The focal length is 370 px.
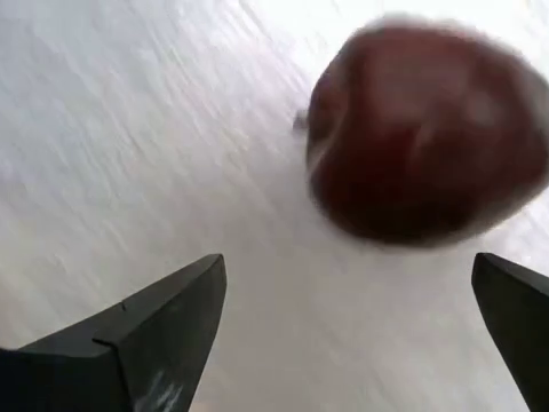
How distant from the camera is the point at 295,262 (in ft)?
0.551

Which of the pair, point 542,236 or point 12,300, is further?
point 12,300

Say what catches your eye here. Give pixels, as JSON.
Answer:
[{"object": "dark red round fruit", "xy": [431, 132]}]

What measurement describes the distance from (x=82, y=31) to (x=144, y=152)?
0.191 feet

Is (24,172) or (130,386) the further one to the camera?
(24,172)

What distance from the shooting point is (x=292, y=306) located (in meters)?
0.172

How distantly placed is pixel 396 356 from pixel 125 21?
19.2 cm

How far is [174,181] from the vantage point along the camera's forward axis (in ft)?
0.570

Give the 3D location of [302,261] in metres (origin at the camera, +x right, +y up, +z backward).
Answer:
(0.013, -0.025, -0.167)

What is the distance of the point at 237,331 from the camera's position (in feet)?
0.588

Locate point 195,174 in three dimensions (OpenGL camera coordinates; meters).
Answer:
(-0.035, 0.014, -0.171)

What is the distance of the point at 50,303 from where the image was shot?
19.7 cm

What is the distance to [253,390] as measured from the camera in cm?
18.2

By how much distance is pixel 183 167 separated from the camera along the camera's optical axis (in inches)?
6.76

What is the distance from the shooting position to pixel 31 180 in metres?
0.188

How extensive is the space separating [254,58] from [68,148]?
9.6cm

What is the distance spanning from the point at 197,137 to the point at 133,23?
5.5 cm

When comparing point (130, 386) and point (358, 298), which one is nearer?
point (130, 386)
